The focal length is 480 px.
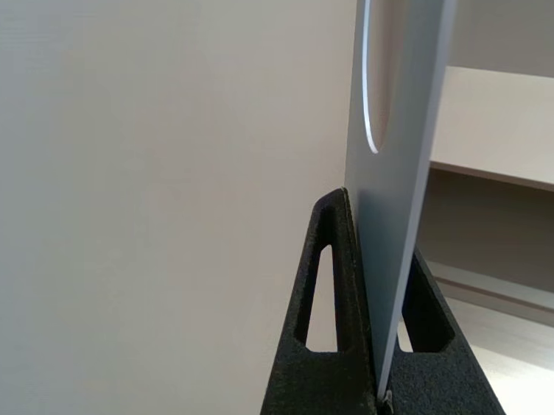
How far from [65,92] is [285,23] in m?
0.311

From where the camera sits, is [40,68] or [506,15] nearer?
[40,68]

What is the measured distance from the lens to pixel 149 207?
1.329 feet

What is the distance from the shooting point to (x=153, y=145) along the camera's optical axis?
1.302ft

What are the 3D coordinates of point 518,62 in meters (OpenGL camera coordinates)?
(0.629, 0.380, -1.221)

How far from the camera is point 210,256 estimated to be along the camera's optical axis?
497 mm

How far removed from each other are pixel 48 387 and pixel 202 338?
191 millimetres

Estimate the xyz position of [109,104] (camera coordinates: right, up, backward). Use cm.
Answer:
(-11.8, 7.2, -35.0)

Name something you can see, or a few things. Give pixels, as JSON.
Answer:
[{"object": "card", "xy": [390, 199]}]

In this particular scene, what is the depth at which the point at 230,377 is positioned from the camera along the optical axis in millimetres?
584

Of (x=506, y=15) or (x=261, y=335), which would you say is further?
(x=506, y=15)

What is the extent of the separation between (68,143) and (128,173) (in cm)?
6.0

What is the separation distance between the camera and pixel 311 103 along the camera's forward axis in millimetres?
660

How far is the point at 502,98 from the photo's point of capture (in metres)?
1.150

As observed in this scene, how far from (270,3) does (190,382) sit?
410 millimetres

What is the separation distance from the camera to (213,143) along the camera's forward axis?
47.1cm

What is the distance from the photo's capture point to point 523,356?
3.338 feet

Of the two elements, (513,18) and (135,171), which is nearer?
(135,171)
